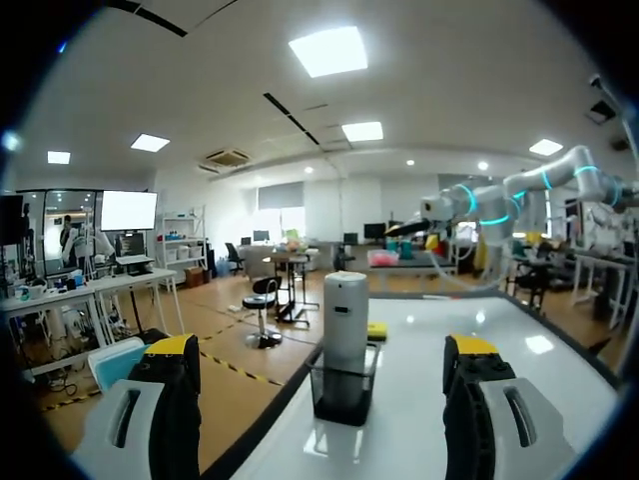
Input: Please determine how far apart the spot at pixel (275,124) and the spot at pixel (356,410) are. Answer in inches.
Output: 129.1 inches
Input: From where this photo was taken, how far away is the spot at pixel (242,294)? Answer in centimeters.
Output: The spot at pixel (242,294) sits about 334.9 centimeters away.
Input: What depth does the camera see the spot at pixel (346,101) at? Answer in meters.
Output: Maybe 2.174 meters.
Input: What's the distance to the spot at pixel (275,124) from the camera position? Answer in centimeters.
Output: Around 267.9 centimeters.
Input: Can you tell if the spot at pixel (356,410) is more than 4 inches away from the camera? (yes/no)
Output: yes
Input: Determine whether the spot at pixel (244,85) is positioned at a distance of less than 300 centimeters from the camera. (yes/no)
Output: yes
